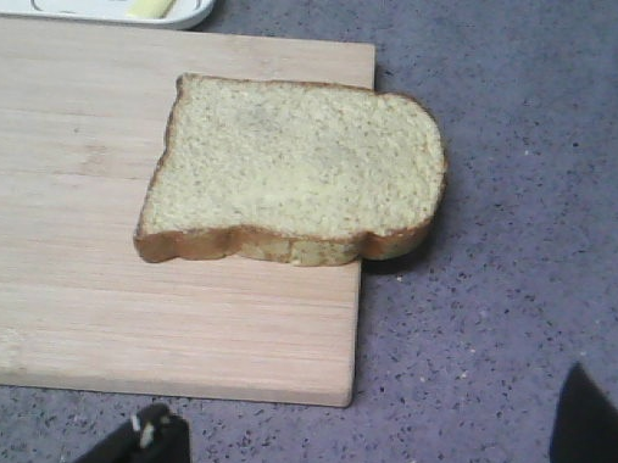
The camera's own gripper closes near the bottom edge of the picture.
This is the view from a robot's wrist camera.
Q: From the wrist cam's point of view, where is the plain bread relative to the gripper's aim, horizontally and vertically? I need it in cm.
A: left by 3.4 centimeters / up by 1.7 centimeters
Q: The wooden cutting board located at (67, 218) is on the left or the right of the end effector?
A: left
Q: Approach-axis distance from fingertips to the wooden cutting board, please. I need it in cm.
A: 18.4 centimeters
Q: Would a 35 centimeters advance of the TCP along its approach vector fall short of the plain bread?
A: no
